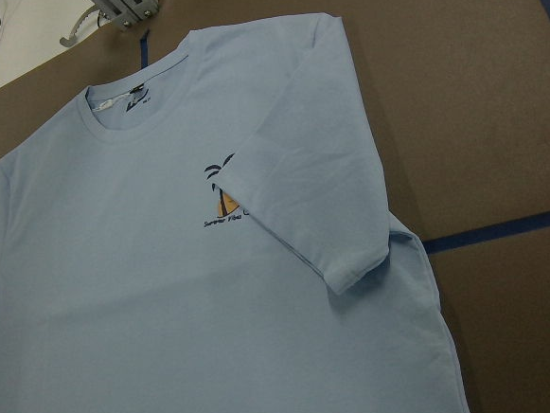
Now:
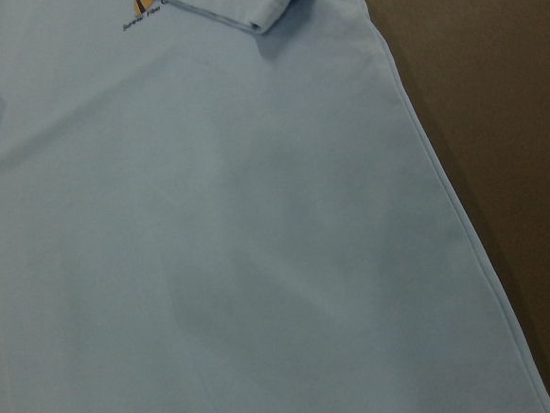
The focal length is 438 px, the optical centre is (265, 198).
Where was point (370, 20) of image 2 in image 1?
[441, 312]
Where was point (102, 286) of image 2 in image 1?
out of view
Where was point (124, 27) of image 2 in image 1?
[205, 224]
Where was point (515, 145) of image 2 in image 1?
out of view
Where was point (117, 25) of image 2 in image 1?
[199, 219]
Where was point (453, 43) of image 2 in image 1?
[521, 369]
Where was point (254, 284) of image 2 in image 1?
out of view
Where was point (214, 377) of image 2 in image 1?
out of view
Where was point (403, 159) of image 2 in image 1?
out of view
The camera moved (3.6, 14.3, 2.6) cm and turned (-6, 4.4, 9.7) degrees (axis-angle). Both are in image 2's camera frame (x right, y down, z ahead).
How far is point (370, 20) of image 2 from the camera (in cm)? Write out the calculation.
In image 1: (441, 312)
Lens distortion: small
Without the rotation = (441, 312) rotated by (6, -4.4, -9.7) degrees = (412, 235)
Shift in y = 235 − 20 = 215 px
Pixels from centre = 235 − 198 = 37 px
Depth = (focal length × move down − pixels from centre × move ahead) / shift = (438 × 14.3 − 37 × 2.6) / 215 = (6263.4 − 96.2) / 215 = 6167.2 / 215 = 28.7 cm
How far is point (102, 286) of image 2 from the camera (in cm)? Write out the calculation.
In image 1: out of view, so can't triangulate
Depth ≈ 34.1 cm
